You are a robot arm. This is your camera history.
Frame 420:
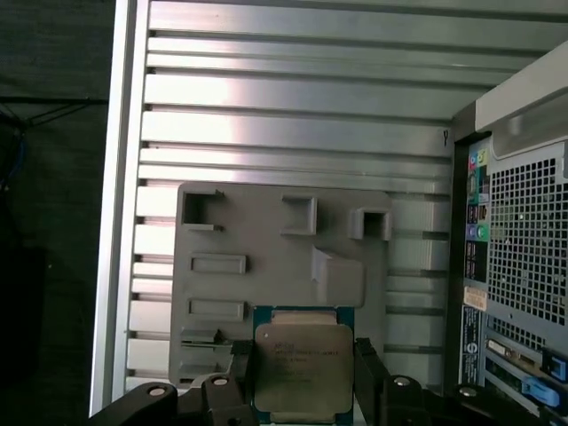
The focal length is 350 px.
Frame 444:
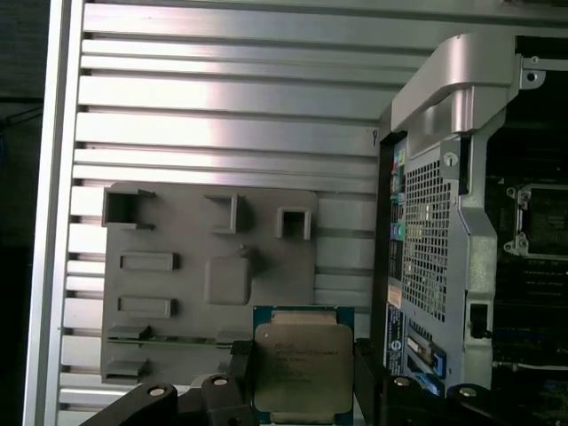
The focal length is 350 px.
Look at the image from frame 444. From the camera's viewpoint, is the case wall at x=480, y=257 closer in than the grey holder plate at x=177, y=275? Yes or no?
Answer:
Yes
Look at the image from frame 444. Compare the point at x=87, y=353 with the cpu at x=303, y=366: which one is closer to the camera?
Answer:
cpu at x=303, y=366
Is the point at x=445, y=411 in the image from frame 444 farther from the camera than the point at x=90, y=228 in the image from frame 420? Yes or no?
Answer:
No
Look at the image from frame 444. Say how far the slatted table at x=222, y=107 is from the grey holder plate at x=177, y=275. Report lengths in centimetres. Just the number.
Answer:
18.4
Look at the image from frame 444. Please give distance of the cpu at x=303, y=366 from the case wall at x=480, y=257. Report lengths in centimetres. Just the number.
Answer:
12.2
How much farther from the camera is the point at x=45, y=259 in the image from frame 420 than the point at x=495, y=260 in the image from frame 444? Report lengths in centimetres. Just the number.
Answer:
101.9
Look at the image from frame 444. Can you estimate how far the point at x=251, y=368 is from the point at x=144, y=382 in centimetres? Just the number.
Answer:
27.2
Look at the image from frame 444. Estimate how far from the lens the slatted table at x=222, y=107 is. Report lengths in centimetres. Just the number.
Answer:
37.6
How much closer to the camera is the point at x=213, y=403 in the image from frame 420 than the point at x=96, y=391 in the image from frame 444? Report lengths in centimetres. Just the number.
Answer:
27.3
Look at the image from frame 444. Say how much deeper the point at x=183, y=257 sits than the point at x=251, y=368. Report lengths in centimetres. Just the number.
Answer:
21.9
